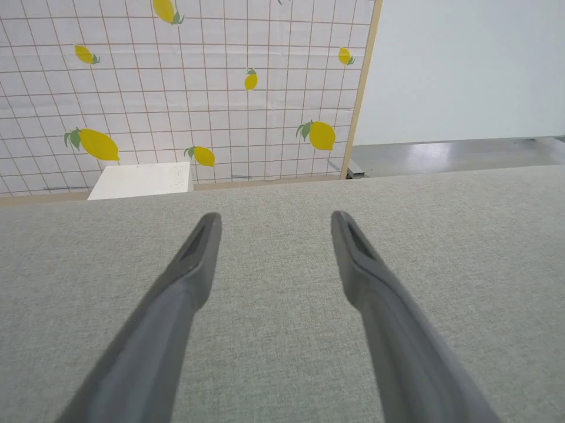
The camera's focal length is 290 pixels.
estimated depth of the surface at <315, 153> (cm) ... 83.6
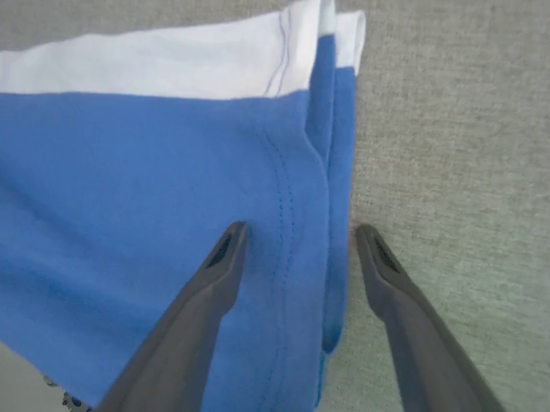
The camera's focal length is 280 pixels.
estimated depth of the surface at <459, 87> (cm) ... 8.1
